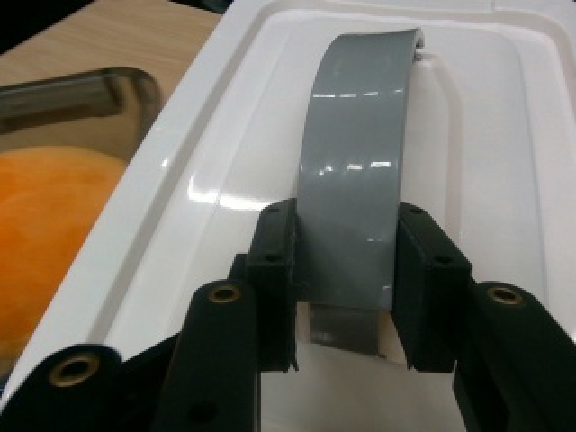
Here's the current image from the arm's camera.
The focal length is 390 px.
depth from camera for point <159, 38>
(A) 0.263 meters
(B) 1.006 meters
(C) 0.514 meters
(C)
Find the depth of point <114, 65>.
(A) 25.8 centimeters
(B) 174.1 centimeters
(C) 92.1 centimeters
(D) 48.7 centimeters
(D)
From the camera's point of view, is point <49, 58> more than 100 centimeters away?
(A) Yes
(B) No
(B)
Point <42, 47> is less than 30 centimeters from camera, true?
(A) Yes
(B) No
(B)
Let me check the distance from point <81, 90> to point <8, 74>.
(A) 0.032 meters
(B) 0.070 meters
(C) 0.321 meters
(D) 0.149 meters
(C)
